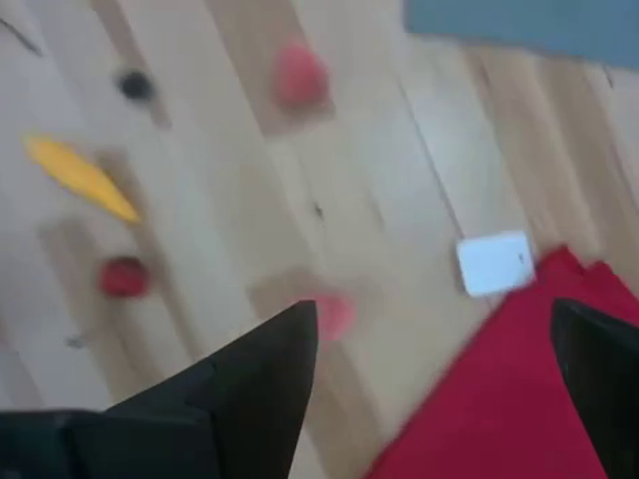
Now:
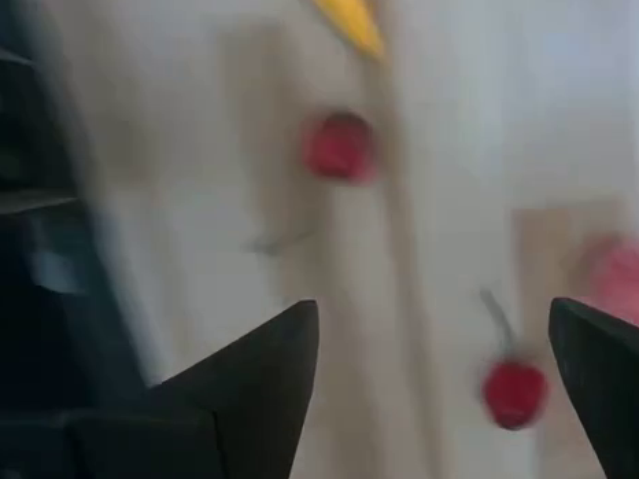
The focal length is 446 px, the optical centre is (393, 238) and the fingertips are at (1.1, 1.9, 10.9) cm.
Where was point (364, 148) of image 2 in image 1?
[142, 275]
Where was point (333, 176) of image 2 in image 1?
[125, 295]
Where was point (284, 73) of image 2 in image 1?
[83, 244]
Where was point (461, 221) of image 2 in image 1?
[216, 301]
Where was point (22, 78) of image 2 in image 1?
out of view
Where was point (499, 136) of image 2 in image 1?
[223, 247]
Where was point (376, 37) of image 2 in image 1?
[135, 213]
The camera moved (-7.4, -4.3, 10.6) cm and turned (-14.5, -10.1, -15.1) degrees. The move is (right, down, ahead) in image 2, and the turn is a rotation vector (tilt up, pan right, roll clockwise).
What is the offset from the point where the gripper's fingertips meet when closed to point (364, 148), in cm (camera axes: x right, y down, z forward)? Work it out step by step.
In image 1: (142, 275)
Lens distortion: small
With the camera's turn undone = (142, 275) rotated by (14.5, 10.1, 15.1) degrees = (245, 110)
Parallax in x = 245 - 364 = -119 px
Pixels from centre = 245 - 393 = -148 px
Depth = (focal length × move right - pixels from centre × move ahead) / parallax = (446 × (-7.4) - (-148) × 10.6) / (-119) = (-3300.4 - (-1568.8)) / (-119) = -1731.6 / (-119) = 14.6 cm
Right of the camera = (x - centre x) × depth / focal length = (364 - 393) × 14.6 / 446 = -0.9 cm
Down from the camera = (y - centre y) × depth / focal length = (148 - 238) × 14.6 / 446 = -2.9 cm
Offset = (right, down, depth) - fingertips = (-0.9, -2.9, 14.6) - (1.1, 1.9, 10.9) = (-2.0, -4.8, 3.7) cm
Between the fingers? no
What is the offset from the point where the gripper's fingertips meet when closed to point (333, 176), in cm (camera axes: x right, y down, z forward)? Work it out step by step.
In image 1: (125, 295)
Lens distortion: small
With the camera's turn undone = (125, 295) rotated by (14.5, 10.1, 15.1) degrees = (228, 125)
Parallax in x = 228 - 333 = -105 px
Pixels from centre = 228 - 393 = -165 px
Depth = (focal length × move right - pixels from centre × move ahead) / parallax = (446 × (-7.4) - (-165) × 10.6) / (-105) = (-3300.4 - (-1749)) / (-105) = -1551.4 / (-105) = 14.8 cm
Right of the camera = (x - centre x) × depth / focal length = (333 - 393) × 14.8 / 446 = -2.0 cm
Down from the camera = (y - centre y) × depth / focal length = (176 - 238) × 14.8 / 446 = -2.1 cm
Offset = (right, down, depth) - fingertips = (-2.0, -2.1, 14.8) - (1.1, 1.9, 10.9) = (-3.1, -4.0, 3.9) cm
Between the fingers? no
